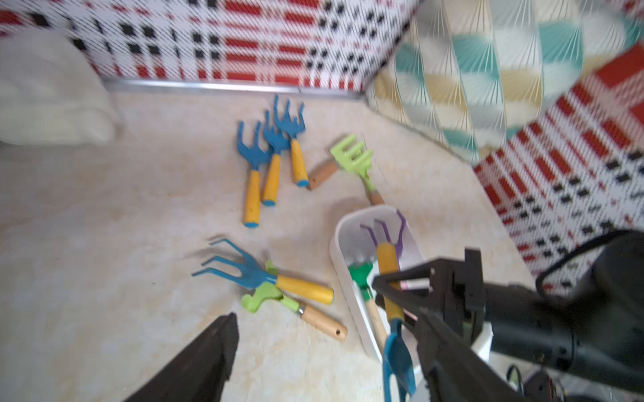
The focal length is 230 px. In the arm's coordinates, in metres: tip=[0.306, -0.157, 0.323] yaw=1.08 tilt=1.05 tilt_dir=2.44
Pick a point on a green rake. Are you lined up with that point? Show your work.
Green rake: at (296, 306)
Going straight down, the gripper lands at: (253, 339)
Gap right in the image: about 0.059 m
Gap up in the image: about 0.045 m
Image right, in the arm's axes = (cos(yaw), sin(yaw)) = (cos(1.08), sin(1.08)) = (0.471, 0.882)
Image up, in the arm's axes = (-sin(yaw), cos(yaw)) = (-0.882, 0.471)
Move = gap right * image right + gap up * image up = 0.059 * (0.471, 0.882) + 0.045 * (-0.882, 0.471) = (-0.012, 0.073) m
Goal = tip + move = (0.306, -0.157) + (-0.012, 0.073) = (0.294, -0.084) m
Distance to move = sqrt((-0.012)^2 + 0.073^2) = 0.074 m
Lined up (within 0.02 m)? 0.074 >= 0.02, so no
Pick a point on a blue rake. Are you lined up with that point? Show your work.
Blue rake: at (261, 275)
Going straight down, the gripper lands at: (253, 339)
Gap right in the image: about -0.005 m, after correcting for the viewing angle (in raw pixels, the point is right of the landing spot)
Gap up in the image: about 0.081 m
Image right, in the arm's axes = (cos(yaw), sin(yaw)) = (cos(1.08), sin(1.08)) = (0.471, 0.882)
Image up, in the arm's axes = (-sin(yaw), cos(yaw)) = (-0.882, 0.471)
Move = gap right * image right + gap up * image up = -0.005 * (0.471, 0.882) + 0.081 * (-0.882, 0.471) = (-0.074, 0.034) m
Goal = tip + move = (0.306, -0.157) + (-0.074, 0.034) = (0.232, -0.123) m
Distance to move = sqrt((-0.074)^2 + 0.034^2) = 0.081 m
Lined up (within 0.02 m)? 0.081 >= 0.02, so no
